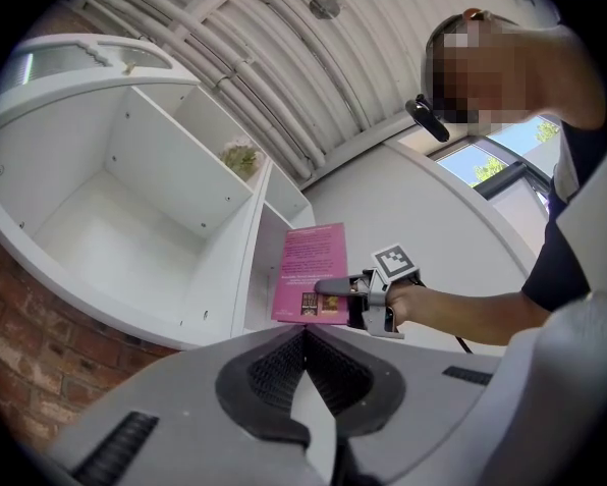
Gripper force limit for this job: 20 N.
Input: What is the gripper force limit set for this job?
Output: The gripper force limit is 20 N.
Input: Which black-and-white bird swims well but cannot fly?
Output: The penguin is a black-and-white bird that swims well but cannot fly.
Input: Depth to the tuft at 243,159, please.
Output: 0.475 m
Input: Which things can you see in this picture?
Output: I can see a white shelving unit, a pink book or box, a gripper with a square black-and-white marker, a person, a plant, a brick wall, ceiling pipes and windows.
Input: Find the real distance, not the image one, between the spot at 384,117 and the tuft at 243,159.
Output: 1.781 m
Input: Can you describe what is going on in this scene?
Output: A person wearing a head-mounted device is using a hand-held gripper to hold a pink book or box next to white shelving. The view is tilted, with a brick wall on one side and a white ribbed ceiling with pipes above. Another gripper's dark jaws are at the bottom of the view.
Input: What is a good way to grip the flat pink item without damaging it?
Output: Pinch it gently across its thin edge.
